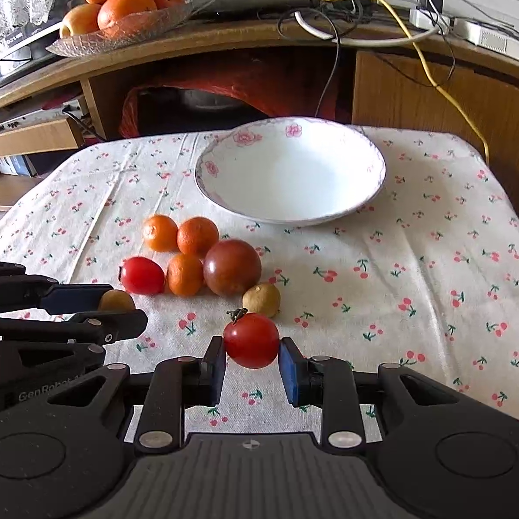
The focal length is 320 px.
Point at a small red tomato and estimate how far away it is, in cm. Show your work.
Location: (251, 340)
Opposite edges: (245, 367), (257, 312)
Span in pixels = √((257 − 245)² + (367 − 312)²) = 56 px
Physical span ≈ 2.6 cm
Depth = focal length × physical span / span in pixels = 320 × 2.6 / 56 = 14.9 cm
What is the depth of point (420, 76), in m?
0.30
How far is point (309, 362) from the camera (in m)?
0.10
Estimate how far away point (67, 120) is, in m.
0.41
